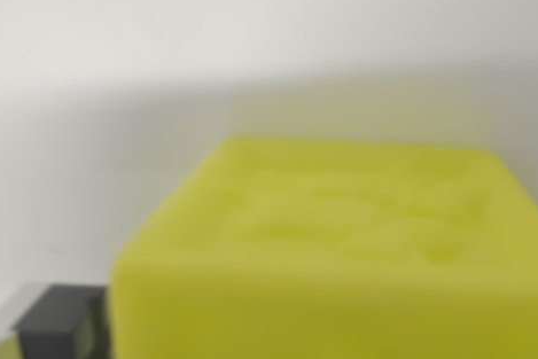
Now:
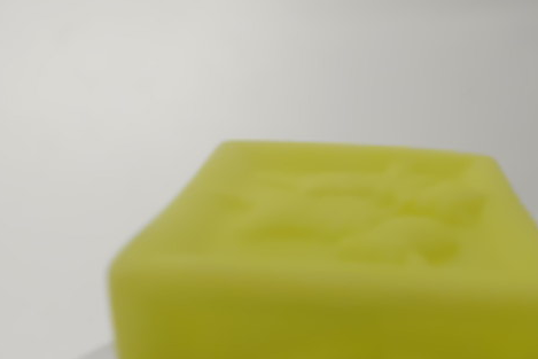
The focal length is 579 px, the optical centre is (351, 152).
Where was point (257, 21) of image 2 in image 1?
[43, 103]
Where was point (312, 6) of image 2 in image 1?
[213, 58]
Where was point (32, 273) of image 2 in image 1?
out of view
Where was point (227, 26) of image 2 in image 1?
out of view
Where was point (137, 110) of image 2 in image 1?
out of view
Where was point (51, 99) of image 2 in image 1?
out of view
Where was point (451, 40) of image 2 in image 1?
out of view
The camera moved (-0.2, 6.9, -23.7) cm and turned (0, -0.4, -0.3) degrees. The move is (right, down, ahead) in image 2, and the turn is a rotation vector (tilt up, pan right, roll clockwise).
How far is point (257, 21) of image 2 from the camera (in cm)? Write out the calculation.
Match in image 1: (43, 103)
Lens distortion: small
With the camera's turn undone = (43, 103) rotated by (0, 0.4, 0.3) degrees = (48, 102)
Parallax in x = 48 − 257 = -209 px
Pixels from centre = 48 − 351 = -303 px
Depth = (focal length × move right − pixels from centre × move ahead) ÷ parallax = (579 × (-0.2) − (-303) × (-23.7)) ÷ (-209) = (-115.8 − 7181.1) ÷ (-209) = -7296.9 ÷ (-209) = 34.9 cm
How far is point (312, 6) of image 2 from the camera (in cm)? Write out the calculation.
Match in image 1: (213, 58)
Lens distortion: small
With the camera's turn undone = (213, 58) rotated by (0, 0.4, 0.3) degrees = (218, 57)
Parallax in x = 218 − 312 = -94 px
Pixels from centre = 218 − 351 = -133 px
Depth = (focal length × move right − pixels from centre × move ahead) ÷ parallax = (579 × (-0.2) − (-133) × (-23.7)) ÷ (-94) = (-115.8 − 3152.1) ÷ (-94) = -3267.9 ÷ (-94) = 34.8 cm
